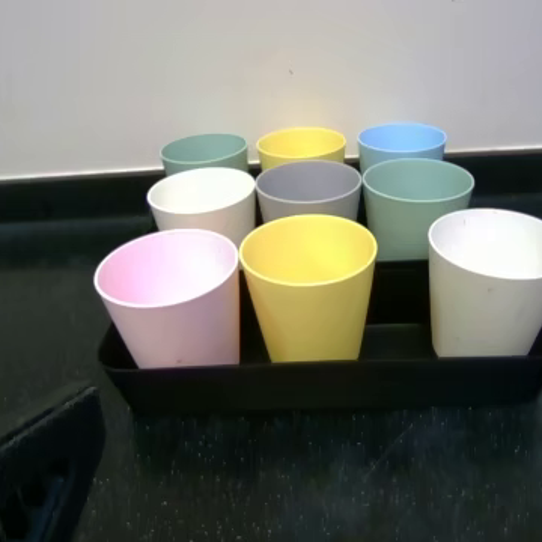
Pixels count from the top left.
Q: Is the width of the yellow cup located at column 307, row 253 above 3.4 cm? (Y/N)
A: Y
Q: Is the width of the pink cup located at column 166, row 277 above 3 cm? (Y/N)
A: Y
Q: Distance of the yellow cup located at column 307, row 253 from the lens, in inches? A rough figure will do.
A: 12 in
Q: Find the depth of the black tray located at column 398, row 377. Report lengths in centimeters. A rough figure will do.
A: 27 cm
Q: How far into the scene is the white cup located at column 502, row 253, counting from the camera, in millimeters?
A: 296 mm
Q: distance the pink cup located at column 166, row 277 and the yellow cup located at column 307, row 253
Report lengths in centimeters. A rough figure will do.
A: 9 cm
